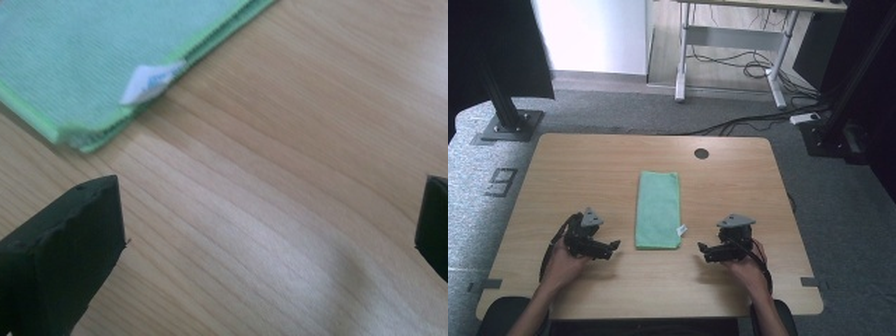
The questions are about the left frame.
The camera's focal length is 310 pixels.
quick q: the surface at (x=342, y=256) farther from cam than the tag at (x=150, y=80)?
no

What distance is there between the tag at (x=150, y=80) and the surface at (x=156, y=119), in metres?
approx 0.019 m

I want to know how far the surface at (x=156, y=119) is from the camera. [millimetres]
I'd estimate 154 mm.

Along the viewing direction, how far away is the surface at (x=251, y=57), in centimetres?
The camera is 17.4 cm from the surface at (x=251, y=57).

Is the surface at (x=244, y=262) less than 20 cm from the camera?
yes

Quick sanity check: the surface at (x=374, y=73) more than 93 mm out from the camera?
yes

